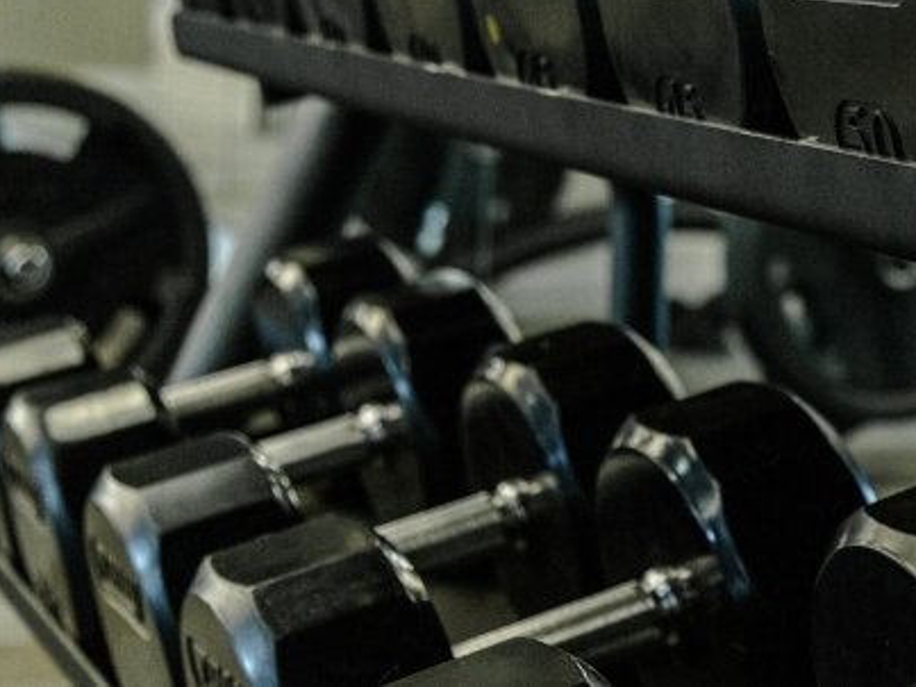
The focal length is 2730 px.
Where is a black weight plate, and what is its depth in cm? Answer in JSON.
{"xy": [864, 324], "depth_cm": 341.4}
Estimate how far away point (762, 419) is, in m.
1.800
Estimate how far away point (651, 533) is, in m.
1.835
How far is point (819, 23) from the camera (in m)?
1.363
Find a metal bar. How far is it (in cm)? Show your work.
Location: (282, 224)
Endpoints: (180, 378), (355, 112)
Apparent size = sqrt((355 - 180)^2 + (378 - 112)^2) = 318 px
True size ≈ 30.3 cm
Depth = focal length * true size / apparent size = 2730 * 30.3 / 318 = 260.1 cm
